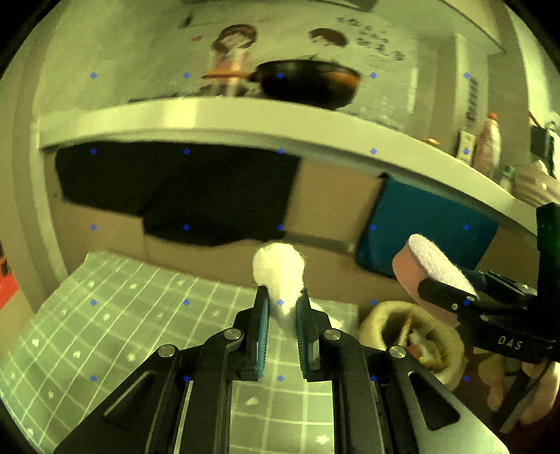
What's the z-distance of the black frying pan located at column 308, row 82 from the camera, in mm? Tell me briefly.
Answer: Its depth is about 426 millimetres.
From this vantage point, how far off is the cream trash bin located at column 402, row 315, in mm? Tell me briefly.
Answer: Roughly 401 millimetres from the viewpoint.
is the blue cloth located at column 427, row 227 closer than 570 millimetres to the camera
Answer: yes
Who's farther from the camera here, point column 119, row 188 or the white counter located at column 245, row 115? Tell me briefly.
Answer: I think point column 119, row 188.
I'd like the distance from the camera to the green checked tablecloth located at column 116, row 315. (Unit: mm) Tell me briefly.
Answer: It's about 276 millimetres away.
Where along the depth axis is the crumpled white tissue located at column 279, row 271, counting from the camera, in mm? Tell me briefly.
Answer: Maybe 112 millimetres.
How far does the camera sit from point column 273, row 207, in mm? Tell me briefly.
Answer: Somewhere near 338 millimetres.
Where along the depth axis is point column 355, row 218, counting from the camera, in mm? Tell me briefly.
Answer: Its depth is about 355 millimetres.
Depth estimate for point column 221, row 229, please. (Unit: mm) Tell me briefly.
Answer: The depth is 360 millimetres.
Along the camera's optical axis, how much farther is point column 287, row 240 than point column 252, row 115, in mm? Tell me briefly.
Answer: Estimated 116 millimetres.
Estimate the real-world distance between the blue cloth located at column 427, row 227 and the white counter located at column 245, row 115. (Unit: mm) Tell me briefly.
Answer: Looks like 374 millimetres.
